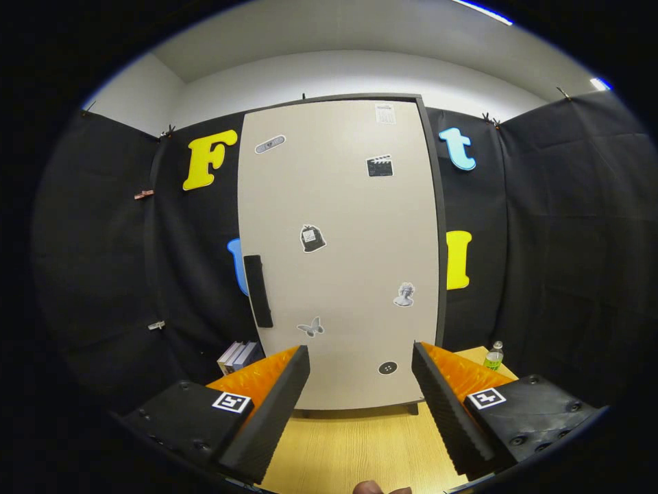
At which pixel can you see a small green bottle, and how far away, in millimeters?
(493, 355), 433 millimeters

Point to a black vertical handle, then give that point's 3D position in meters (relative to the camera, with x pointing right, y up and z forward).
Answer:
(258, 289), at (-0.115, -0.077, 0.343)

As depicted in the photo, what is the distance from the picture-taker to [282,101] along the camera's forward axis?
0.798 metres

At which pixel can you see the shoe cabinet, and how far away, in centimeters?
(338, 253), 33.1 centimeters

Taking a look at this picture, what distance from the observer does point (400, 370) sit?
343 mm

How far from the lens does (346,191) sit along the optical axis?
0.323 metres

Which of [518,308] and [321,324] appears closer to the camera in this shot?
[321,324]

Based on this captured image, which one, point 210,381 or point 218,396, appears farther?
point 210,381

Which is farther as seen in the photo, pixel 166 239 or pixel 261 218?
pixel 166 239

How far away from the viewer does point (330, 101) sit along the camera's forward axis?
320 mm

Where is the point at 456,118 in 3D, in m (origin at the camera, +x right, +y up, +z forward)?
(0.568, 0.716, 0.769)

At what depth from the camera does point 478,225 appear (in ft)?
2.615

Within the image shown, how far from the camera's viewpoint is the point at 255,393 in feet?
0.248

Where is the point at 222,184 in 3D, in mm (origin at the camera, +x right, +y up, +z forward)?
(-426, 282, 786)

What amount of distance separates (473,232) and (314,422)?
99.2cm

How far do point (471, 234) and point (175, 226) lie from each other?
4.094 feet

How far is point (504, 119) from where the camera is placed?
0.747 meters

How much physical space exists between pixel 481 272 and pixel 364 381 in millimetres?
778

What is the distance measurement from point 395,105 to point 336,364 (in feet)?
1.755

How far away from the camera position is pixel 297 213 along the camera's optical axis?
337 mm
